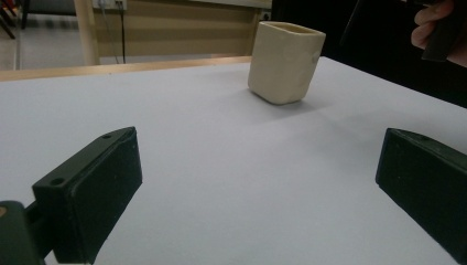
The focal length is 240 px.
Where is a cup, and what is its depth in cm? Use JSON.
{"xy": [288, 46], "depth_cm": 32.1}
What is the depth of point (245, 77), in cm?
45.8
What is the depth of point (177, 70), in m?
0.439
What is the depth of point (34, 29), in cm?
276.7
